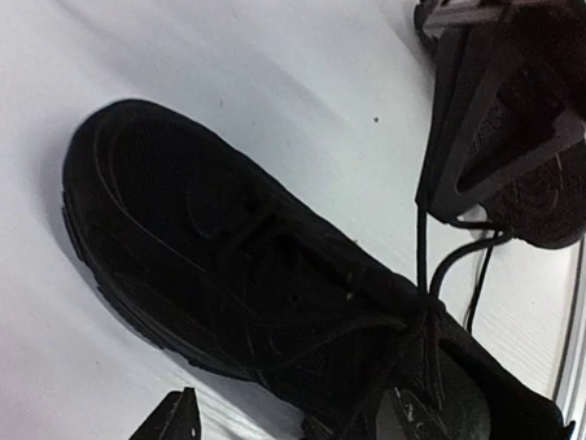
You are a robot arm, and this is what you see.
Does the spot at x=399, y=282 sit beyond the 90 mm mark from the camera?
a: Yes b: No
a: Yes

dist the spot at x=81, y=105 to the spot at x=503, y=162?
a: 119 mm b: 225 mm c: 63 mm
b: 225 mm

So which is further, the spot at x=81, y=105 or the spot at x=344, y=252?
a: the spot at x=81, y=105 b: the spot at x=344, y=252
a: the spot at x=81, y=105

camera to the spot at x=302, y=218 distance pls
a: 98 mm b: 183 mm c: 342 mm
b: 183 mm

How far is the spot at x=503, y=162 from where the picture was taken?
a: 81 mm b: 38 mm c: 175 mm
c: 175 mm

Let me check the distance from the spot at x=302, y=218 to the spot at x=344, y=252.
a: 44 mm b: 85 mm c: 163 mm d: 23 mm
d: 23 mm

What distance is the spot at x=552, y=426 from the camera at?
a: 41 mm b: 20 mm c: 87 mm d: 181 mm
d: 181 mm

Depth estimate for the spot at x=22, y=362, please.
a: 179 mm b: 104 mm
a: 179 mm

